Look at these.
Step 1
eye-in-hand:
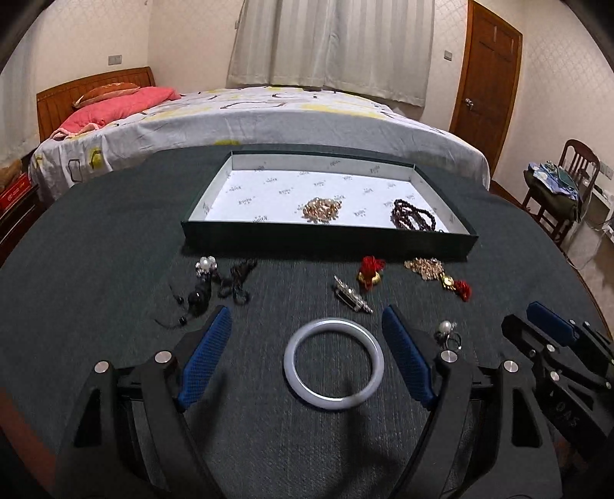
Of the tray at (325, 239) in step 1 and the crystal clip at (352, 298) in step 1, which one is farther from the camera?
The tray

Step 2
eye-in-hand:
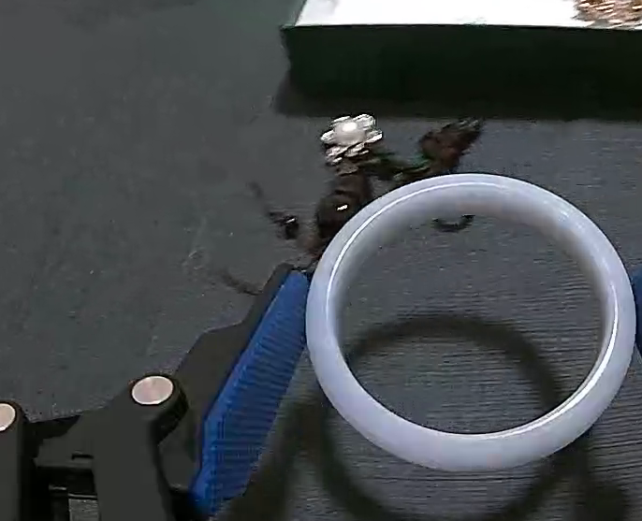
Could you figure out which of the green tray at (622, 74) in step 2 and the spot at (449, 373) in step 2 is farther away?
The green tray at (622, 74) in step 2

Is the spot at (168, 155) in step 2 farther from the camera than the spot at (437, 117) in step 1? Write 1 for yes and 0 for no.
0

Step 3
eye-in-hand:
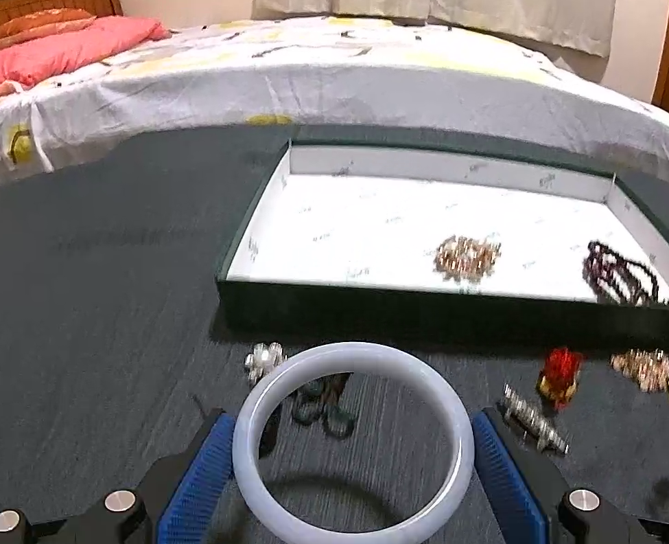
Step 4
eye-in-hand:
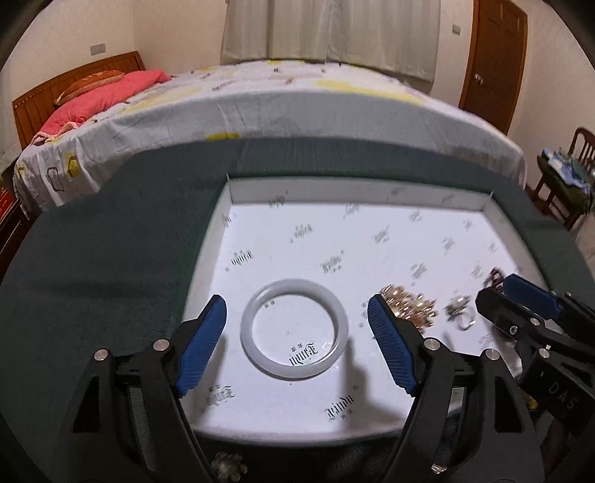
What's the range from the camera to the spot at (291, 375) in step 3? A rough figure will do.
13 cm

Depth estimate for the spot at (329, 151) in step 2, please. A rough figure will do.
21 cm

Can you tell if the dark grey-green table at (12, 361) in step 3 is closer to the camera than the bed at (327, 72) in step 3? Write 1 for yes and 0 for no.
1

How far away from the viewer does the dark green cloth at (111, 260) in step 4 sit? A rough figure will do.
17 cm

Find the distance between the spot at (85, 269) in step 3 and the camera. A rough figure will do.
28 cm

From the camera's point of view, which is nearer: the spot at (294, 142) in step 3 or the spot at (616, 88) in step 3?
The spot at (294, 142) in step 3

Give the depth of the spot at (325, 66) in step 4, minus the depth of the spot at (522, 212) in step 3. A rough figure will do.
79 cm

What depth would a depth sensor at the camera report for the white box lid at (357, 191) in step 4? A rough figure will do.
22 cm

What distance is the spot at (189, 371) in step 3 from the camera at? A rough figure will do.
21 cm

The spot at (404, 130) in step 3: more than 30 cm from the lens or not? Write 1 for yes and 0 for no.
1

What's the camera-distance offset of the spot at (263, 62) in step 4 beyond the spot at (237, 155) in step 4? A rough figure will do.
89 cm

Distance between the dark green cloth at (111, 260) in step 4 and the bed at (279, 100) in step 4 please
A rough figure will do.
40 cm

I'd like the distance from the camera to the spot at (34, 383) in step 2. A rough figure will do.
18 cm

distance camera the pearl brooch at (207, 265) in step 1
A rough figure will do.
20 cm

